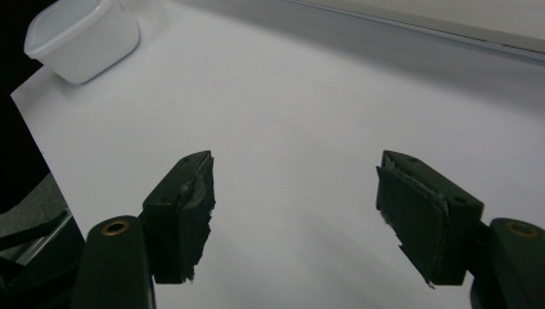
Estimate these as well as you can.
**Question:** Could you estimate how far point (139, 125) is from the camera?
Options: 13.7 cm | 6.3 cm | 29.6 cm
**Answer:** 29.6 cm

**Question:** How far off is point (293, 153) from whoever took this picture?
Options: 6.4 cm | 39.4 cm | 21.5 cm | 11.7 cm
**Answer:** 21.5 cm

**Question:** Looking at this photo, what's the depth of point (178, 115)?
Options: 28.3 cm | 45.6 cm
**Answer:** 28.3 cm

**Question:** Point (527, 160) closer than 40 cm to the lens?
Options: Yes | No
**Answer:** Yes

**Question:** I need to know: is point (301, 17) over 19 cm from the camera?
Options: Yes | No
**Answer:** Yes

